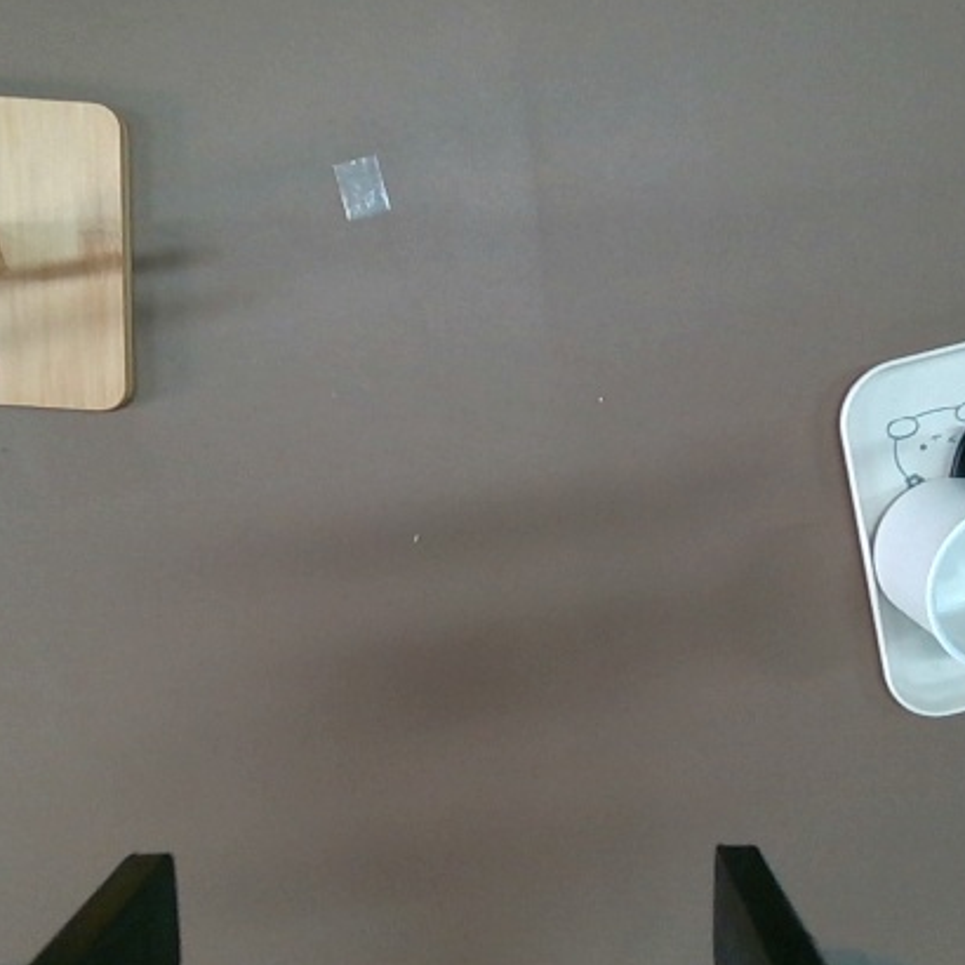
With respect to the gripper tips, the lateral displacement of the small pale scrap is 6.8 cm to the left.
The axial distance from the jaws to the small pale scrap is 34.2 cm.
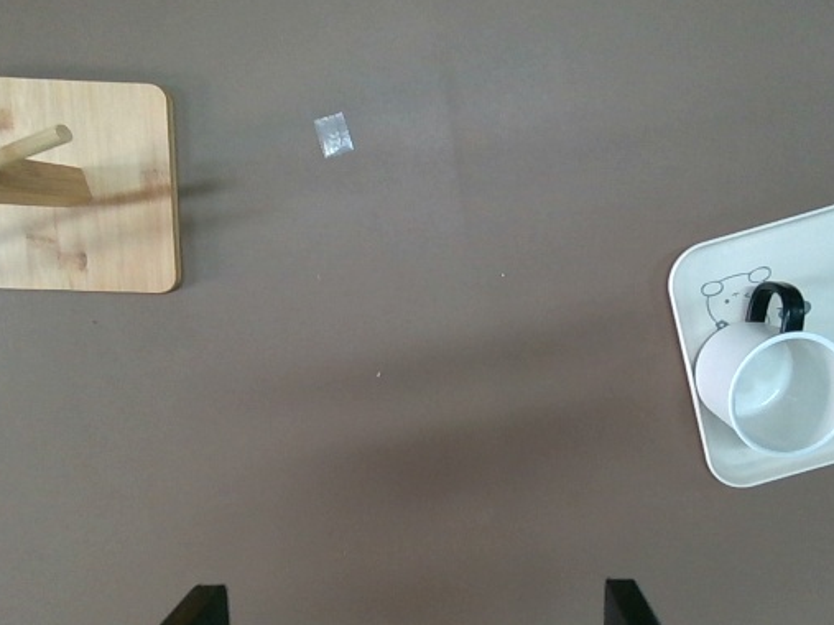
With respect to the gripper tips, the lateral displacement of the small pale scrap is 9.0 cm to the left.
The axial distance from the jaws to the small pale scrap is 35.1 cm.
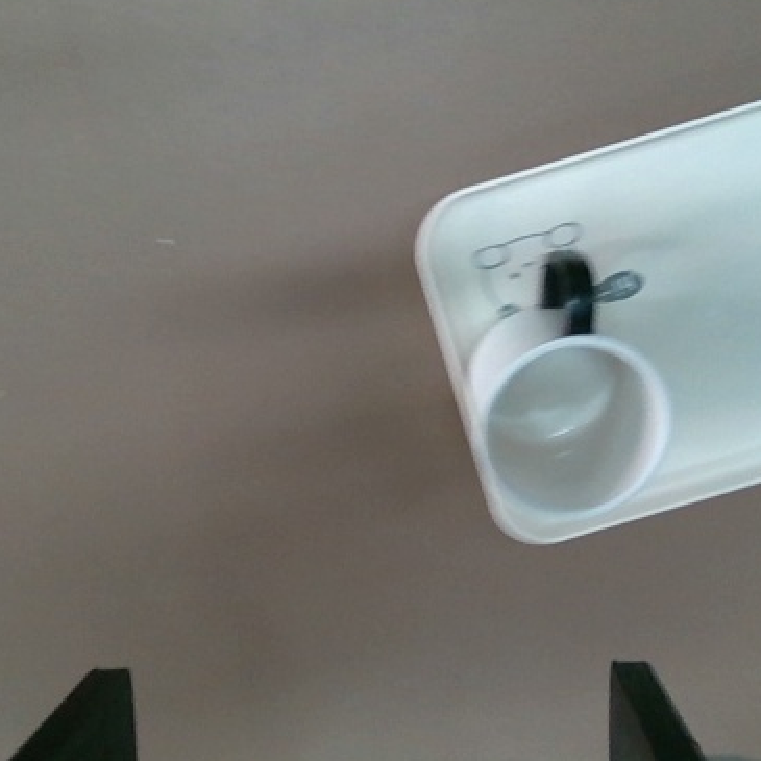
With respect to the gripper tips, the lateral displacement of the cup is 9.4 cm to the right.
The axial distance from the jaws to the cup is 31.2 cm.
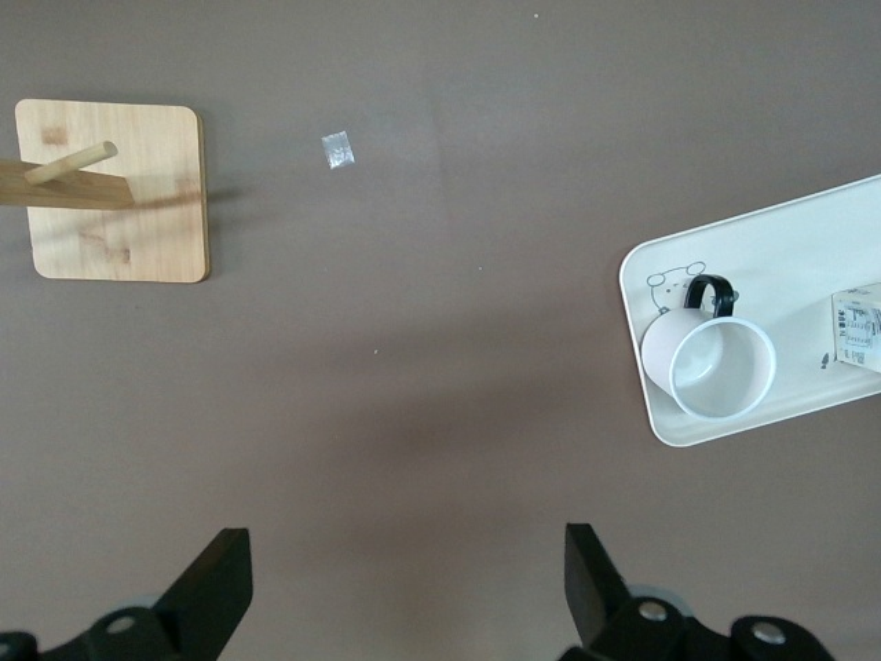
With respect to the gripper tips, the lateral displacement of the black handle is 25.0 cm to the right.
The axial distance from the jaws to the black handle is 30.0 cm.
